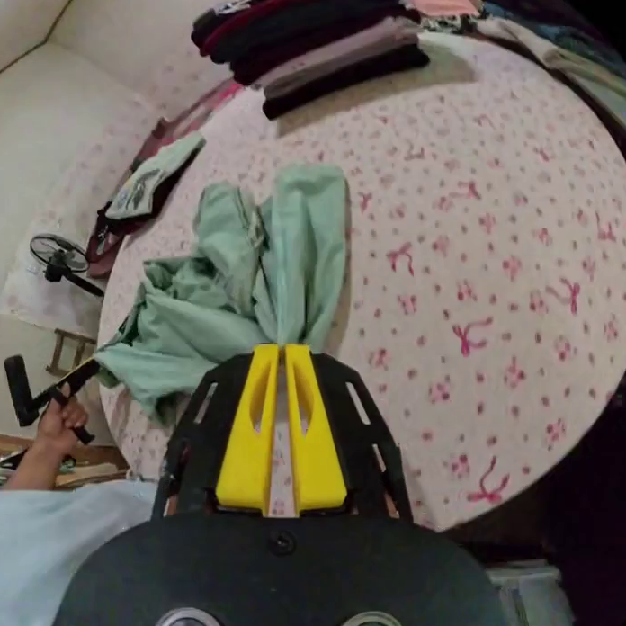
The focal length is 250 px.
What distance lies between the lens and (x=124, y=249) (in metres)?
0.73

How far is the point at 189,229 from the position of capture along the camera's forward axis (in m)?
0.46

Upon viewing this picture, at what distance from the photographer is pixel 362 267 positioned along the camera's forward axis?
23.8 cm

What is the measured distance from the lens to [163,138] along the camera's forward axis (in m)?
1.87

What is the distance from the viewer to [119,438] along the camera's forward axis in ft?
1.16

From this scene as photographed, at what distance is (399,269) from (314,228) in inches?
3.76

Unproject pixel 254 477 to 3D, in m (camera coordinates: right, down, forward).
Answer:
(-0.015, 0.044, 0.057)

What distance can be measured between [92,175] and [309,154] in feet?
7.80

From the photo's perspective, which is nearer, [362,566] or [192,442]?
[362,566]

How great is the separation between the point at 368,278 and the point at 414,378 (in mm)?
97

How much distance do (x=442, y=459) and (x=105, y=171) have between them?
9.058ft

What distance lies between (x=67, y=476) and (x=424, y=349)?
1.07 meters

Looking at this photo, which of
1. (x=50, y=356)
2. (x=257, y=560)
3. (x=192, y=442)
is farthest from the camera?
(x=50, y=356)

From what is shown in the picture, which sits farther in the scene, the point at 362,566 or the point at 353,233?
the point at 353,233

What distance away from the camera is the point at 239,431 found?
70 millimetres

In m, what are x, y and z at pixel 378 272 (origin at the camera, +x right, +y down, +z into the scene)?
(0.059, -0.037, 0.228)

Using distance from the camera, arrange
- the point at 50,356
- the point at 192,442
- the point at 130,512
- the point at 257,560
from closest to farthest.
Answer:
the point at 257,560
the point at 192,442
the point at 130,512
the point at 50,356

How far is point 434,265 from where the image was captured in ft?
0.67

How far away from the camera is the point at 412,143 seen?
0.884ft

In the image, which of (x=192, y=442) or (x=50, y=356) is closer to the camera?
(x=192, y=442)

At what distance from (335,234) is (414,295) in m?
0.10

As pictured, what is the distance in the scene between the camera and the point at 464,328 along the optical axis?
0.17 metres

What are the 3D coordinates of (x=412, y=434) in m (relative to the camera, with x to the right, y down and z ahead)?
(0.075, 0.085, 0.163)
